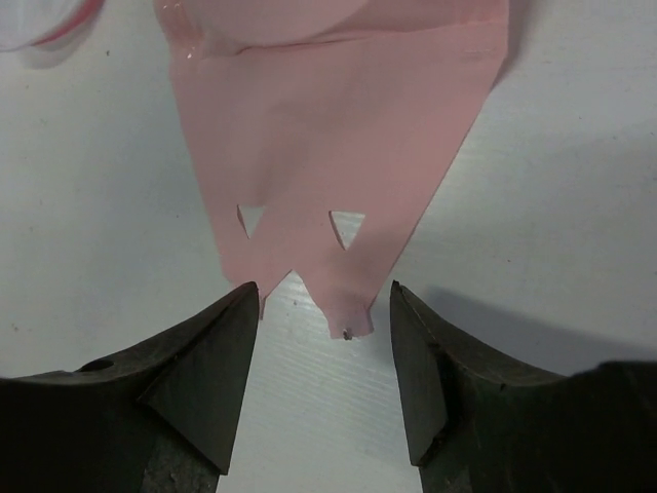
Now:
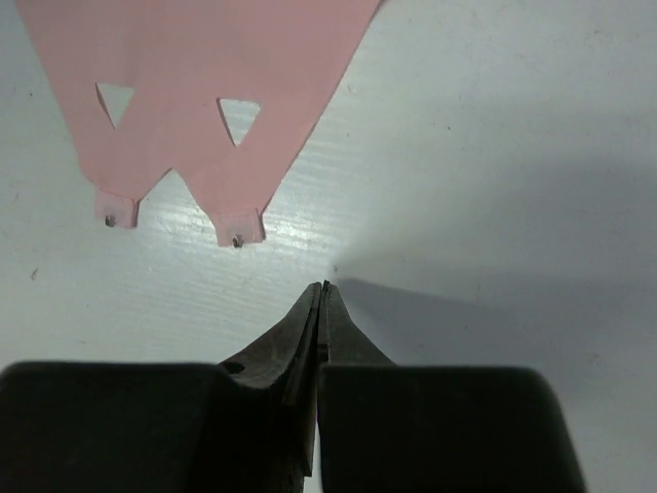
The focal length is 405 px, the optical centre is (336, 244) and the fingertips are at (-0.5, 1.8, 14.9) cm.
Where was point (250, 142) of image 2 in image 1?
[357, 246]
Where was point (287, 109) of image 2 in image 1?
[387, 219]
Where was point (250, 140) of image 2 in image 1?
[357, 244]
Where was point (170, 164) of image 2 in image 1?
[291, 267]
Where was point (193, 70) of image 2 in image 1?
[311, 190]
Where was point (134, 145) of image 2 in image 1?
[264, 251]
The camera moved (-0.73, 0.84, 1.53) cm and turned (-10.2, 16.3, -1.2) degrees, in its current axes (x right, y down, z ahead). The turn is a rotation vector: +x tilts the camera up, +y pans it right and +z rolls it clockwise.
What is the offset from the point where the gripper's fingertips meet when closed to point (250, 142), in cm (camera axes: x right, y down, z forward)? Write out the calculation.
In image 1: (357, 246)
Lens distortion: small
Without the rotation = (357, 246) rotated by (10.2, -16.3, 1.2) degrees = (240, 171)
Disparity in y = 171 − 142 = 29 px
Pixels from centre = 171 − 244 = -73 px
Depth = (focal length × move down − pixels from centre × move ahead) / disparity = (405 × 0.84 − (-73) × 1.53) / 29 = (340.2 − (-111.69)) / 29 = 451.89 / 29 = 15.6 cm
Right of the camera = (x − centre x) × depth / focal length = (250 − 336) × 15.6 / 405 = -3.3 cm
Down from the camera = (y − centre y) × depth / focal length = (142 − 244) × 15.6 / 405 = -3.9 cm
From the fingertips = (right, down, depth) − fingertips = (-3.3, -3.9, 15.6) − (-0.5, 1.8, 14.9) = (-2.8, -5.7, 0.7) cm
Is that point where the fingertips would close? no
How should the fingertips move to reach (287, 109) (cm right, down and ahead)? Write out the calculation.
In image 1: (387, 219)
Lens distortion: small
Without the rotation = (387, 219) rotated by (10.2, -16.3, 1.2) degrees = (272, 144)
Disparity in y = 144 − 109 = 35 px
Pixels from centre = 144 − 244 = -100 px
Depth = (focal length × move down − pixels from centre × move ahead) / disparity = (405 × 0.84 − (-100) × 1.53) / 35 = (340.2 − (-153)) / 35 = 493.2 / 35 = 14.1 cm
Right of the camera = (x − centre x) × depth / focal length = (287 − 336) × 14.1 / 405 = -1.7 cm
Down from the camera = (y − centre y) × depth / focal length = (109 − 244) × 14.1 / 405 = -4.7 cm
From the fingertips = (right, down, depth) − fingertips = (-1.7, -4.7, 14.1) − (-0.5, 1.8, 14.9) = (-1.2, -6.5, -0.8) cm
Is that point where the fingertips would close? no
